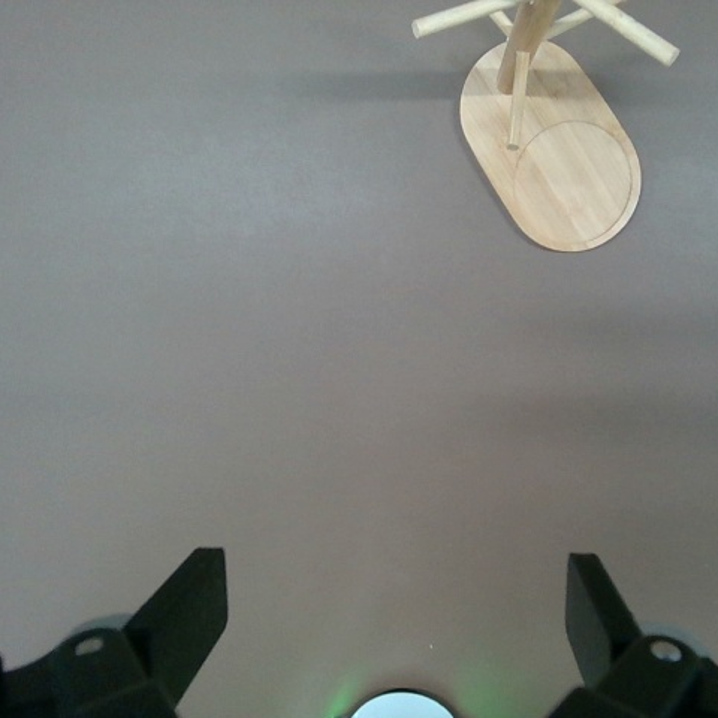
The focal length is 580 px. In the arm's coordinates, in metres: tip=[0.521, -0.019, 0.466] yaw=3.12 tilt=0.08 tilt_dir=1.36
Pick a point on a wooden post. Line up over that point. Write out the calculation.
Wooden post: at (530, 33)
Spot straight below the gripper: (431, 349)
Gap right in the image ~ 0.077 m
Gap up in the image ~ 0.250 m
Image right, in the arm's axes = (cos(yaw), sin(yaw)) = (cos(3.12), sin(3.12)) = (-1.000, 0.022)
Image up, in the arm's axes = (-sin(yaw), cos(yaw)) = (-0.022, -1.000)
Move = gap right * image right + gap up * image up = 0.077 * (-1.000, 0.022) + 0.250 * (-0.022, -1.000) = (-0.083, -0.248) m
New position = tip + move = (0.521, -0.019) + (-0.083, -0.248) = (0.438, -0.267) m
Distance to move = sqrt((-0.083)**2 + (-0.248)**2) = 0.262 m
Lined up before the move (within 0.02 m)? 0.262 >= 0.02, so no
